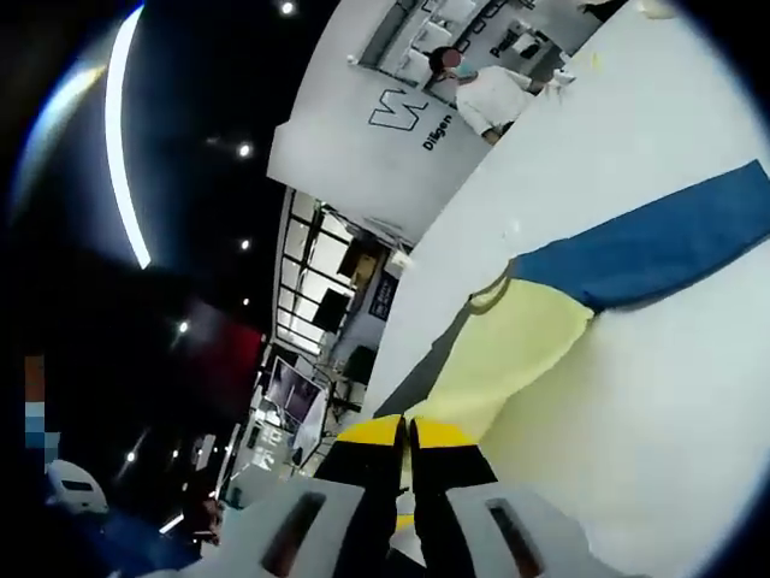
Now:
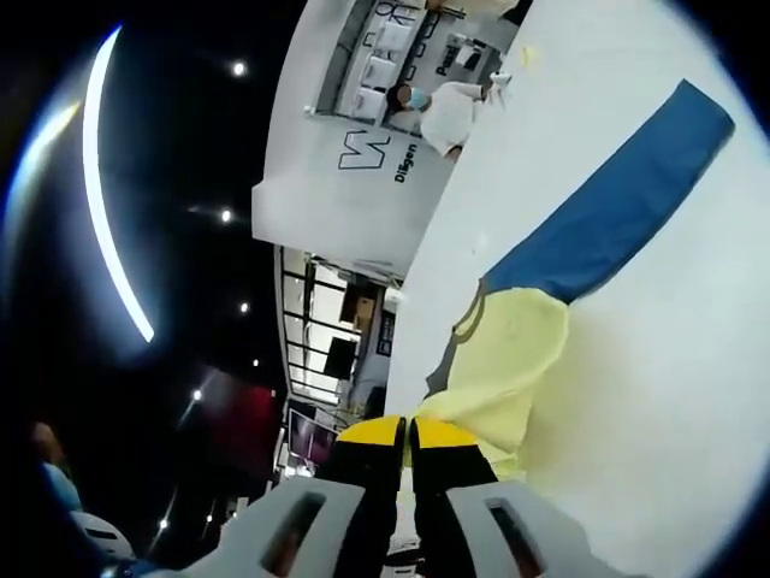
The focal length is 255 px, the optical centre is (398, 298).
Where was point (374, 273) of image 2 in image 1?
[382, 233]
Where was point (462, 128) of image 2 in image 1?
[506, 113]
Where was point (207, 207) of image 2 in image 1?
[226, 141]
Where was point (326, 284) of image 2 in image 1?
[331, 235]
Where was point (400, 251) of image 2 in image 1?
[416, 217]
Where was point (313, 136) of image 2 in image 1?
[349, 86]
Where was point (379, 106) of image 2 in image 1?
[425, 71]
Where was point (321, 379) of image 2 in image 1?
[307, 328]
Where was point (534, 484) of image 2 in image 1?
[530, 483]
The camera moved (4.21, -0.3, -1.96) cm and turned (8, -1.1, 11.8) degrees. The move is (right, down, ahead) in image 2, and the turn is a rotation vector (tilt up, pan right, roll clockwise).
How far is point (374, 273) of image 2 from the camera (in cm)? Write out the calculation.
Same point in image 1: (382, 233)
Lens distortion: small
Without the rotation = (382, 233) rotated by (-8, 1.1, -11.8) degrees = (378, 274)
Parallax in x = 378 - 374 = 4 px, too small to triangulate
Depth by eye ~ 286.7 cm
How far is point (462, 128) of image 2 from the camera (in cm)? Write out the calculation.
Same point in image 1: (506, 113)
Lens distortion: too large to triangulate
Depth by eye ~ 125.8 cm
